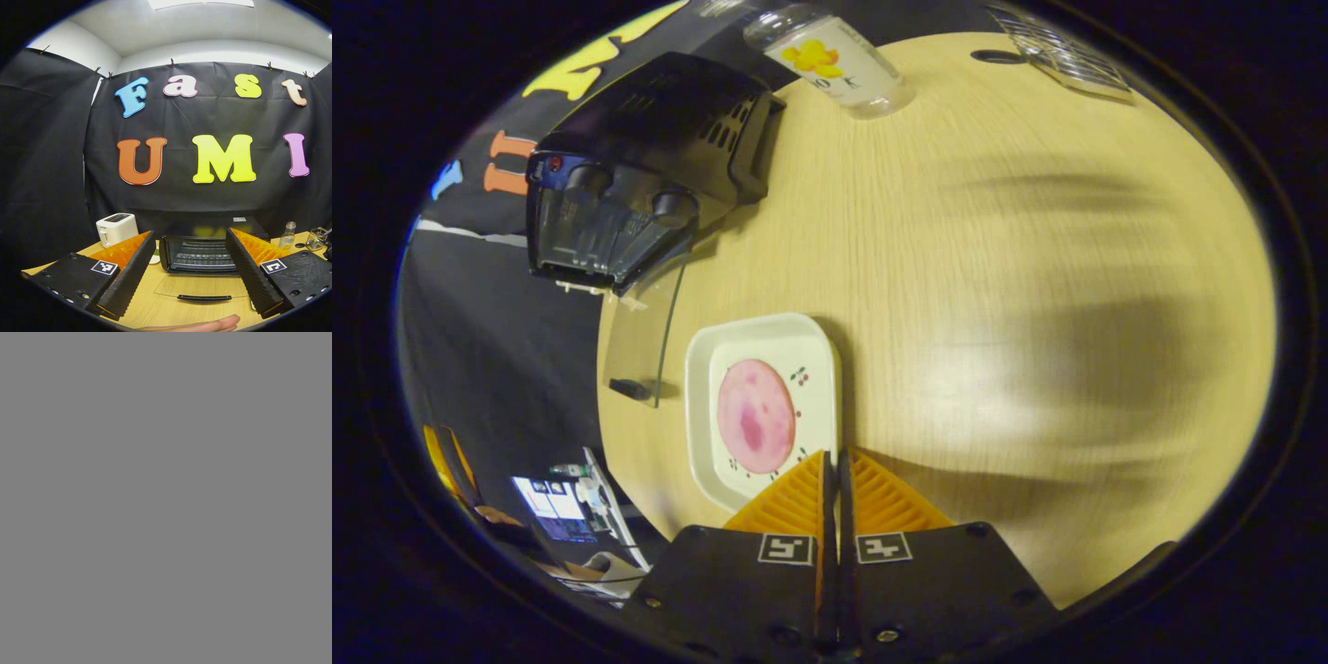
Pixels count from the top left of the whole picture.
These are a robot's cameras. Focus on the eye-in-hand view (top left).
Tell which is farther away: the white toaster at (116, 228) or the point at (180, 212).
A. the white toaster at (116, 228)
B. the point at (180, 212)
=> B.
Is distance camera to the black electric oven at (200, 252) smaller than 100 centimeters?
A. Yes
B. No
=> A.
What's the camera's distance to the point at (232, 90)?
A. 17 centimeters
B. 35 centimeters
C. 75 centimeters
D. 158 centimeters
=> C.
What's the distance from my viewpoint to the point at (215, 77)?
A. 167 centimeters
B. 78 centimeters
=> B.
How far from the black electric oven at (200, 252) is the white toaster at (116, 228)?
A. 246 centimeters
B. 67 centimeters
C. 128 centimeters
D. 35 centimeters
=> D.
